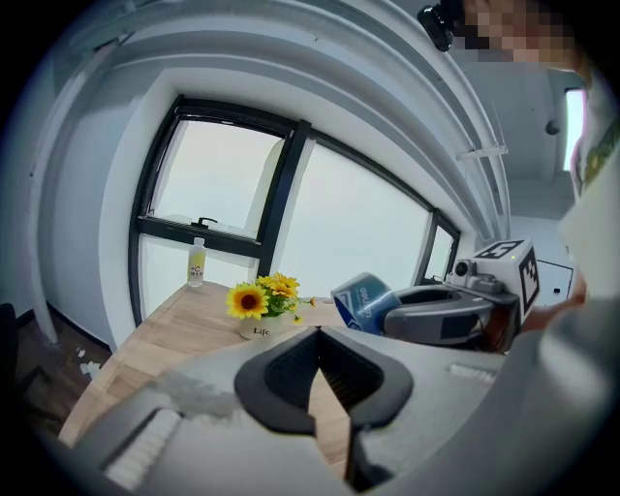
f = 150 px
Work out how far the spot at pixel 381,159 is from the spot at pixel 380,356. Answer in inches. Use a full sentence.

A straight line from the spot at pixel 381,159 to the spot at pixel 380,356 would be 50.2 inches long.

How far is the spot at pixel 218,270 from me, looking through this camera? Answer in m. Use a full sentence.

In camera coordinates, the spot at pixel 218,270 has a depth of 0.840 metres.

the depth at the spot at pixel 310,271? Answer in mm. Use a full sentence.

The camera is separated from the spot at pixel 310,271 by 1046 millimetres.

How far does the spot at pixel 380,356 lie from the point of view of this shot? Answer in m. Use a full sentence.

The camera sees the spot at pixel 380,356 at a depth of 0.058 metres.

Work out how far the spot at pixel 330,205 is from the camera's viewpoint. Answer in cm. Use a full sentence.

The spot at pixel 330,205 has a depth from the camera of 101.6 centimetres.

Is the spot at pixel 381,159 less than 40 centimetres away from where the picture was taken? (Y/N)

N

